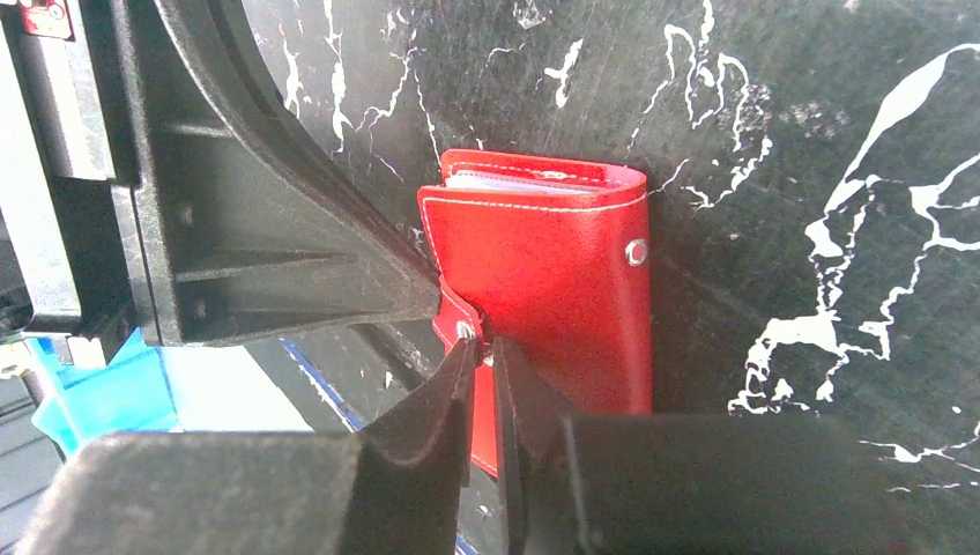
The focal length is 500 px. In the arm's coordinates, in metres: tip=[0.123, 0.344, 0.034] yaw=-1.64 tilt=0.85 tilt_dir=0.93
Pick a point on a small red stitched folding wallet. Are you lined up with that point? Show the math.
Small red stitched folding wallet: pixel (532, 220)
Spot straight below the gripper: (530, 320)
Gap right in the image: about 0.016 m
Gap up in the image: about 0.043 m
Image right, in the arm's axes = (cos(yaw), sin(yaw)) = (cos(-1.64), sin(-1.64)) = (-0.069, -0.998)
Image up, in the arm's axes = (-sin(yaw), cos(yaw)) = (0.998, -0.069)
Move = gap right * image right + gap up * image up = 0.016 * (-0.069, -0.998) + 0.043 * (0.998, -0.069) = (0.042, -0.019) m
New position = tip + move = (0.123, 0.344) + (0.042, -0.019) = (0.165, 0.325) m
Length of the move = sqrt(0.042^2 + (-0.019)^2) = 0.046 m
Lined up (within 0.02 m)? 0.046 >= 0.02, so no
